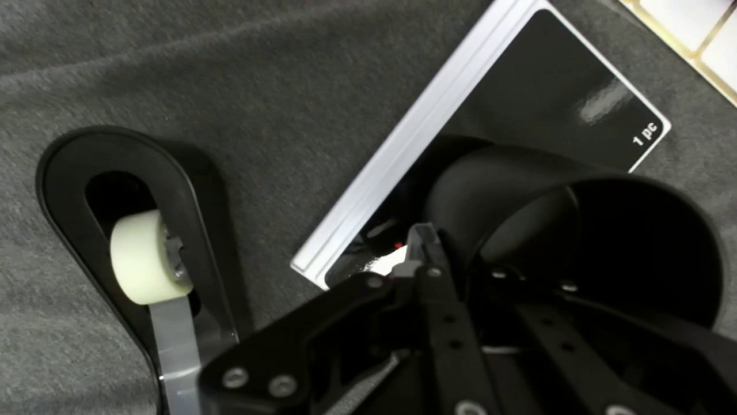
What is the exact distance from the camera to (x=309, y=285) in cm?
25.7

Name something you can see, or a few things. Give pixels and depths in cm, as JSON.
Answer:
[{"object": "cup", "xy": [490, 178], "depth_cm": 17.5}]

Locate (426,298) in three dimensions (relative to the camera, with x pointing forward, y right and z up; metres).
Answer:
(0.108, 0.015, -0.023)

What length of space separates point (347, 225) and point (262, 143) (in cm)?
6.5

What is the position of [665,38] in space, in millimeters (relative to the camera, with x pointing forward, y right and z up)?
(234, 164, 95)

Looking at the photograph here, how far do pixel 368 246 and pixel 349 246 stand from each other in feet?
0.037

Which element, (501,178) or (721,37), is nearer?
(501,178)

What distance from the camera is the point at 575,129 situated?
0.776 feet

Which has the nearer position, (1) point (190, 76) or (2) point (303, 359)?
(2) point (303, 359)

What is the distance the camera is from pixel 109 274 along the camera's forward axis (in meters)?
0.193

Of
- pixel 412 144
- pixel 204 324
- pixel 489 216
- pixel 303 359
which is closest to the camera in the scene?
pixel 303 359

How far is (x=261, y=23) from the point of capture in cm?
21.9

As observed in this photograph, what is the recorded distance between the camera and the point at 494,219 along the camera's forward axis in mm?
142

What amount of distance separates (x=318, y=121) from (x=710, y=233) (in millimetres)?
178

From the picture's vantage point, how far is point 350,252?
0.798 feet

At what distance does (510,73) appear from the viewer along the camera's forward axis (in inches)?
8.83

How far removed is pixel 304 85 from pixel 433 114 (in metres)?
0.071

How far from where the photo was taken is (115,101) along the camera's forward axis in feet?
0.733
